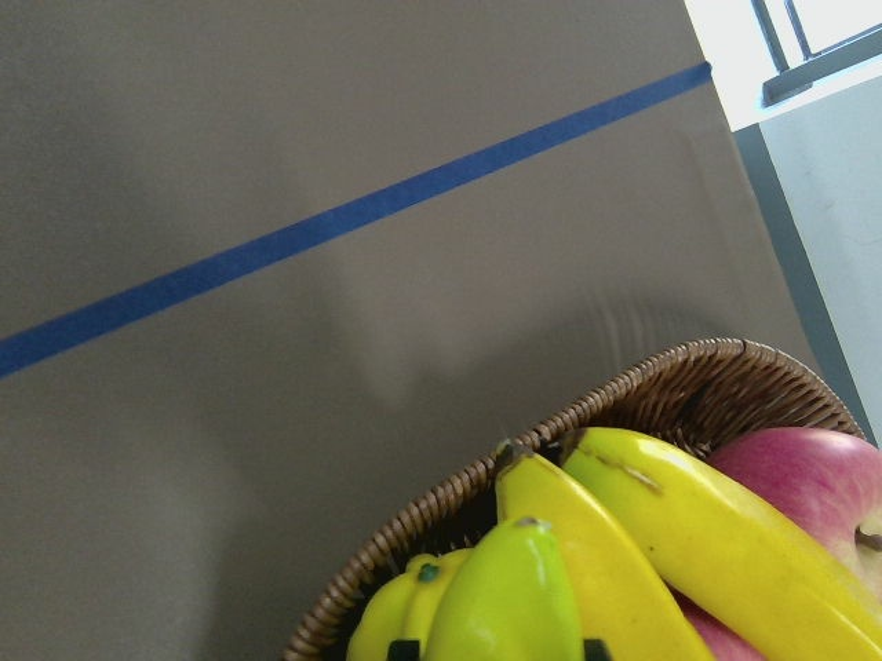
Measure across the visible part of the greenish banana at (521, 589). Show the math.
Actual size ≈ 2.8 cm
Opposite edges: (447, 589), (572, 589)
Size in the image = 572 − 447 = 125 px
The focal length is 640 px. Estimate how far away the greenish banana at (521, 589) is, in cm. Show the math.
Distance from the camera = focal length × actual size ÷ size in the image = 640 × 2.8 ÷ 125 = 14.3 cm
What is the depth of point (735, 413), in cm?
29.2
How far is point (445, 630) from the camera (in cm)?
13.6
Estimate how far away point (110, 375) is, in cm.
20.0
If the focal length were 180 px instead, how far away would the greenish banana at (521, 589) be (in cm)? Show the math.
Distance from the camera = focal length × actual size ÷ size in the image = 180 × 2.8 ÷ 125 = 4.0 cm
